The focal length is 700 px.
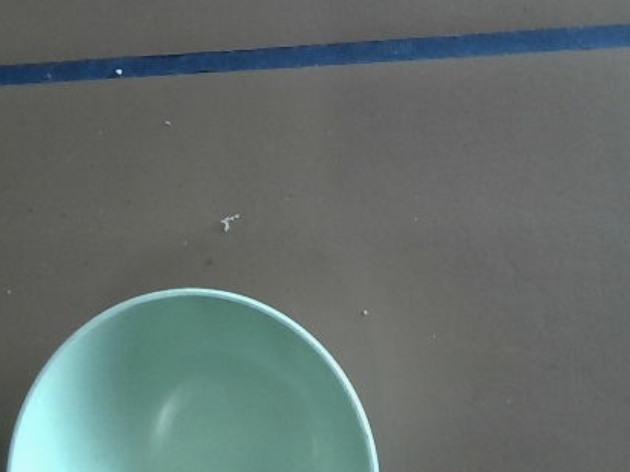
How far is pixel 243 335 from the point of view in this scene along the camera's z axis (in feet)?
0.909

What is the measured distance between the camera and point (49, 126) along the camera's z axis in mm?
334

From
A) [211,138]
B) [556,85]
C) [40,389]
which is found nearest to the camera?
[40,389]

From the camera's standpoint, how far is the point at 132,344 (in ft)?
0.903

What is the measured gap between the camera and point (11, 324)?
1.075 feet

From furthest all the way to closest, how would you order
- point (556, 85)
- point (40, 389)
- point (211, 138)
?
point (211, 138)
point (556, 85)
point (40, 389)

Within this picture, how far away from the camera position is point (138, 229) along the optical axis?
1.054 feet

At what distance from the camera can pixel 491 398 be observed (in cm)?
28.6

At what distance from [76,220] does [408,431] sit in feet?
0.580

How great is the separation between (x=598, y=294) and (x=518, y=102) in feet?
0.286

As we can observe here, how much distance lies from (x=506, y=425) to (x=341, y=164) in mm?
130

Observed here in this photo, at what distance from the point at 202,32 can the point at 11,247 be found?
0.437 ft

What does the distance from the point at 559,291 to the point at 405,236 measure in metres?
0.068

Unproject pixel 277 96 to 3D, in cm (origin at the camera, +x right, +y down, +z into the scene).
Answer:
(-1.7, -6.3, 31.5)

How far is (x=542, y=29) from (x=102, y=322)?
0.216m

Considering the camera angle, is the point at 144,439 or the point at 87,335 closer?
the point at 87,335

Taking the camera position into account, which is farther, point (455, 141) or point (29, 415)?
point (455, 141)

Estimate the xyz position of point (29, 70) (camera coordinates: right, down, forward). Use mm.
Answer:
(-136, -79, 339)

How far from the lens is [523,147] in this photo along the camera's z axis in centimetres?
29.3

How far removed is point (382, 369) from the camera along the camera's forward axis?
0.970 feet

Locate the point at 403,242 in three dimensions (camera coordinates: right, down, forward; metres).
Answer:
(0.038, 0.003, 0.299)

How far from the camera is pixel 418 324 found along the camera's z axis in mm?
294
